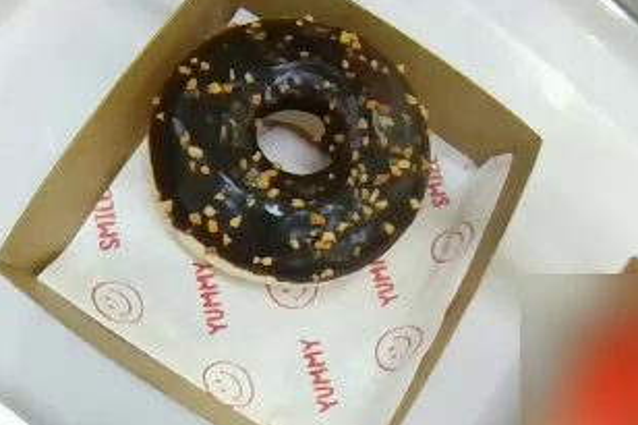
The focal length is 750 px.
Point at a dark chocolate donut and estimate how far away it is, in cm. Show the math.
Position in the image: (264, 220)
Edge pixels: (150, 149), (427, 149)
Apparent span = 427 - 150 = 277 px
True span ≈ 8.9 cm
Distance = focal length · true span / apparent span = 750 · 8.9 / 277 = 24.1 cm
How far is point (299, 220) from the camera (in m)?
0.221
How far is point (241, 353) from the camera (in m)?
0.245
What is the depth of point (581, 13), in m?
0.289
